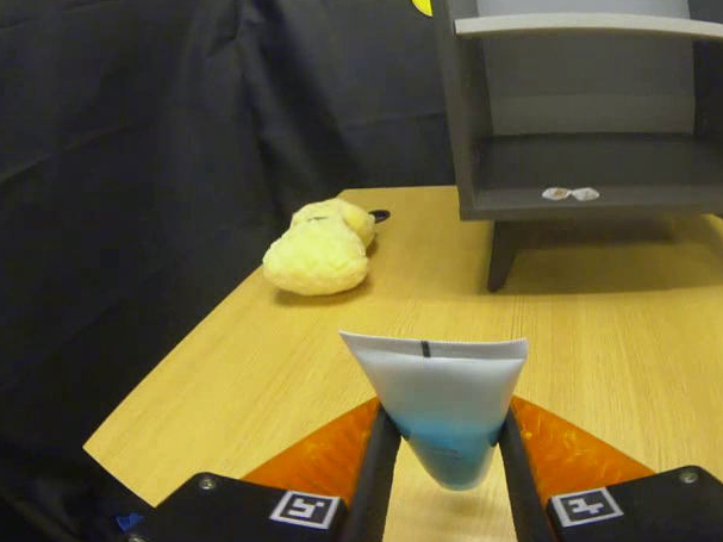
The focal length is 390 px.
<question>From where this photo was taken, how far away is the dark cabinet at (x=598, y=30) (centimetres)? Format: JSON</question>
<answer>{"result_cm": 22.2}</answer>
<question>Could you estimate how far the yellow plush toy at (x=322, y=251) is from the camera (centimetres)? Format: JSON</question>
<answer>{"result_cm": 45.7}</answer>
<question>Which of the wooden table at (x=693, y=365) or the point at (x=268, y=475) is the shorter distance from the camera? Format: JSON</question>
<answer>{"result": "point at (x=268, y=475)"}</answer>
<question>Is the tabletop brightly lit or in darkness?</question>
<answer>The tabletop is brightly lit.</answer>
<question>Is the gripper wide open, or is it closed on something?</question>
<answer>It is closed on a white and blue object held between its fingers.</answer>
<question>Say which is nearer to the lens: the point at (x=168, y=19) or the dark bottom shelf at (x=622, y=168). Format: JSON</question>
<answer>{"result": "dark bottom shelf at (x=622, y=168)"}</answer>
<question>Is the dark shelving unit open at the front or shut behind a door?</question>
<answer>It is open at the front, with its shelves in view.</answer>
